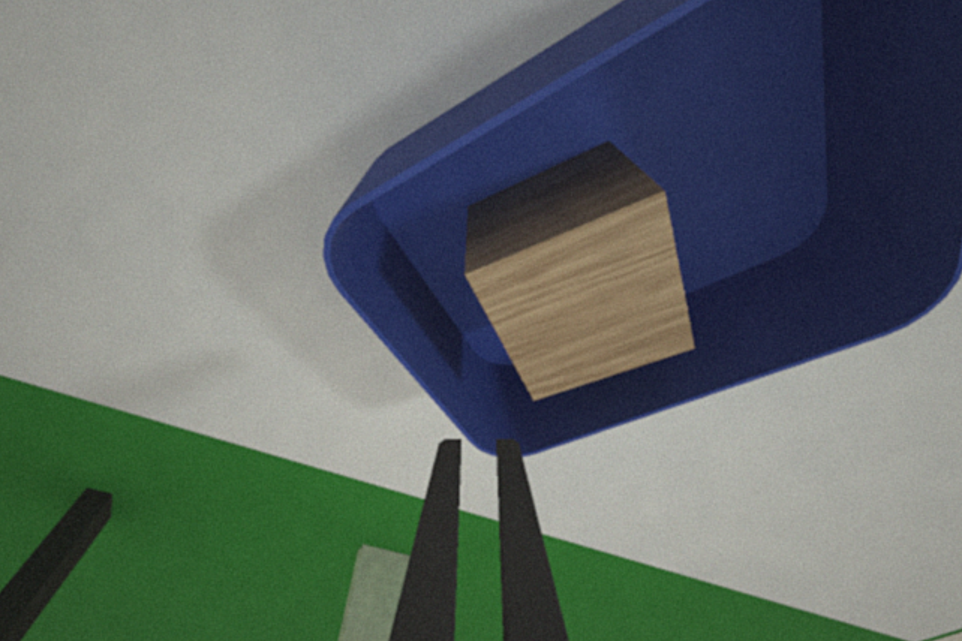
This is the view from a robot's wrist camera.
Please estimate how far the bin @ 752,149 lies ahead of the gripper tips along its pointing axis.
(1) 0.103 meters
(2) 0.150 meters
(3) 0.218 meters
1

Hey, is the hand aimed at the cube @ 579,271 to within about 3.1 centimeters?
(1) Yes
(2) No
2

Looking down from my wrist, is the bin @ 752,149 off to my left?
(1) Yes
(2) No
2

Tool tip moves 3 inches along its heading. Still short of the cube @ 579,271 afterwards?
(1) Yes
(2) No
2

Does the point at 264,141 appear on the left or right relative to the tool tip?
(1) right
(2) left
2

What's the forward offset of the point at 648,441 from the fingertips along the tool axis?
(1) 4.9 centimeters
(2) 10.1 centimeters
2

